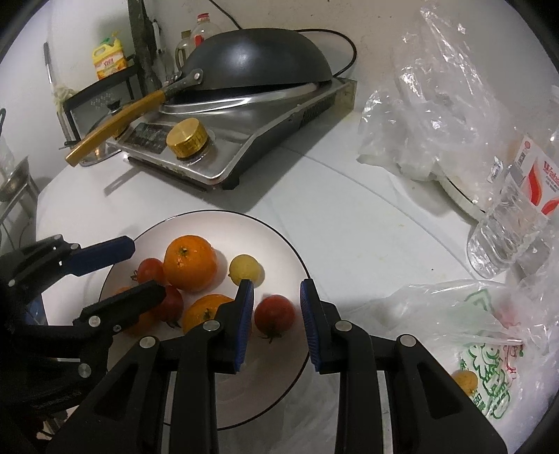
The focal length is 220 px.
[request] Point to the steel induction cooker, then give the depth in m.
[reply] (223,139), 0.192 m
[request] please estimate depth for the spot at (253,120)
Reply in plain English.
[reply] Around 0.211 m.
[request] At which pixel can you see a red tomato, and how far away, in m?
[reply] (274,316), 0.127 m
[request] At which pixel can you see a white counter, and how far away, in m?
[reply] (349,227), 0.212 m
